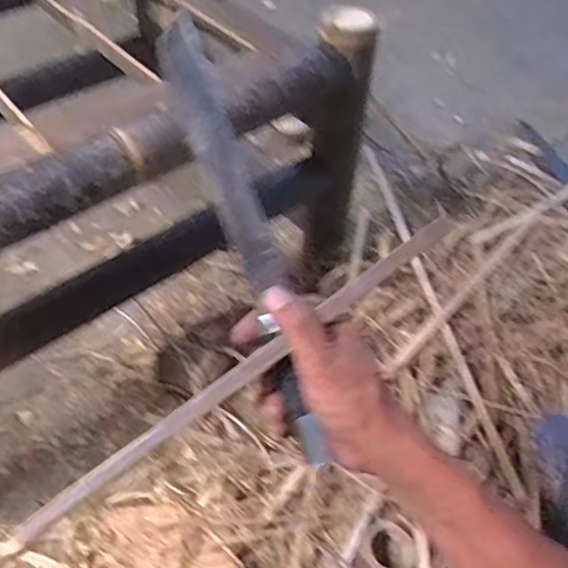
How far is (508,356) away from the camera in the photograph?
0.86 meters

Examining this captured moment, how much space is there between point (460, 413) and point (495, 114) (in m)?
0.82

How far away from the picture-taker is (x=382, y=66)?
1.33 m

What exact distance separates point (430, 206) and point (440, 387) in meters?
0.37

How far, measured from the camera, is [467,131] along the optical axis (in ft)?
4.50

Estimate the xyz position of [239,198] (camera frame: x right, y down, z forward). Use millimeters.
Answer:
(-32, -61, 436)

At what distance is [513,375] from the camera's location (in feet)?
2.78

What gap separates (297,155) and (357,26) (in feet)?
1.76

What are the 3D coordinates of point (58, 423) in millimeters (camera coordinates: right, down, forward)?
(-321, 197, 879)

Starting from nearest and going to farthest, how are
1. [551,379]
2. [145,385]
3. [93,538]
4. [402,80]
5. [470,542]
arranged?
[470,542] < [93,538] < [551,379] < [145,385] < [402,80]

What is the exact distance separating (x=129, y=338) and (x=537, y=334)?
0.59 m

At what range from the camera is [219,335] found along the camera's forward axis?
943 mm

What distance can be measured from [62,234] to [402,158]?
2.174ft

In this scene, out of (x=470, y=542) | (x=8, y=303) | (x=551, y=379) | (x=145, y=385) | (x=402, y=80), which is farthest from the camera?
(x=402, y=80)

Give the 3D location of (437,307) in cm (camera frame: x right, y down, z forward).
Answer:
(22.1, 3.3, 92.1)

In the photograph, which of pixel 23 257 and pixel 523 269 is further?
pixel 23 257

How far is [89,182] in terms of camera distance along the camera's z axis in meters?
0.60

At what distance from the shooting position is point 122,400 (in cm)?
89.8

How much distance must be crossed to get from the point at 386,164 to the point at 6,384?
31.38 inches

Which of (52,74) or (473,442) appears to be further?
(52,74)

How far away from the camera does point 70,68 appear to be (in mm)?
962

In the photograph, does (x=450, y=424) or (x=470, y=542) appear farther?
(x=450, y=424)

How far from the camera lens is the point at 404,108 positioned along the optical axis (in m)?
1.34
